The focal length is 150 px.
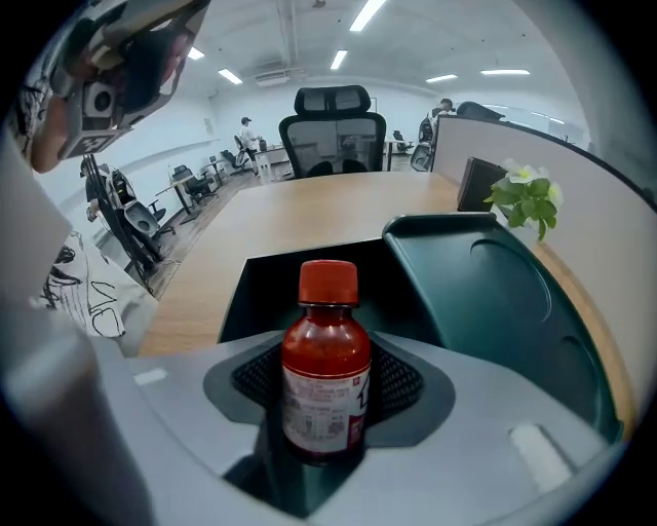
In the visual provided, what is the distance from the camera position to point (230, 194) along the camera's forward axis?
307.6cm

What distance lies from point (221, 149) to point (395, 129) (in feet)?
19.343

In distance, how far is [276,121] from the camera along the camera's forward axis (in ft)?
11.344

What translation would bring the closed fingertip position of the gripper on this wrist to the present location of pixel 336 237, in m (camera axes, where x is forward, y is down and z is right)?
(0.152, -0.084, 0.019)

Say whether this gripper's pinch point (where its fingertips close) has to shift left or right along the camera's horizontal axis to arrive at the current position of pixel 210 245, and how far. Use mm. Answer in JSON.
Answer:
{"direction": "left", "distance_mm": 232}

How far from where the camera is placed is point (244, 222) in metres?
0.320

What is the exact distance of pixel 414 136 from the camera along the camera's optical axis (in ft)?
14.570

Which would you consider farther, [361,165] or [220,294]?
[361,165]

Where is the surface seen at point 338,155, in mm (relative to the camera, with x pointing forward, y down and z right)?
(694, -502, 47)

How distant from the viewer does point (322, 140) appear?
0.651 meters

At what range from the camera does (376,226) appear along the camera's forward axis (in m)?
0.274

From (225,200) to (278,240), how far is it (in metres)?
3.515

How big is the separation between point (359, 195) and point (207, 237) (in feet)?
1.219

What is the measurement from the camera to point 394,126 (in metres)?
4.338

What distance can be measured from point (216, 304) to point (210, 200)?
4030 millimetres

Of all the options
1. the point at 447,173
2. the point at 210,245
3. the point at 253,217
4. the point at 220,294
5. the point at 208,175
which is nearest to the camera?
the point at 220,294

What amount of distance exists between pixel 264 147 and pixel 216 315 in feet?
11.155

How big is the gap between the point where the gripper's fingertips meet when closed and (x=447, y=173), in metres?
0.723

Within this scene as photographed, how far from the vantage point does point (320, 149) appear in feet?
2.211

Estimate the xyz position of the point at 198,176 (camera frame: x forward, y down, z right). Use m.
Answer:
(2.896, -1.973, -3.207)

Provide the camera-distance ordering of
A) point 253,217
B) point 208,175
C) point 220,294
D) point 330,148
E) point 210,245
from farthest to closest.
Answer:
point 208,175 > point 330,148 > point 253,217 > point 210,245 > point 220,294

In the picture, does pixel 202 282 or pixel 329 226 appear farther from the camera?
pixel 329 226

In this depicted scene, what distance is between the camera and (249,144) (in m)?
3.136

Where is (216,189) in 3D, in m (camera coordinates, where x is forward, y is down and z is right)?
(3.573, -1.862, -3.145)

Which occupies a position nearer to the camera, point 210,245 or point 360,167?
point 210,245

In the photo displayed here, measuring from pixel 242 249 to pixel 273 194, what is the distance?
24.1 centimetres
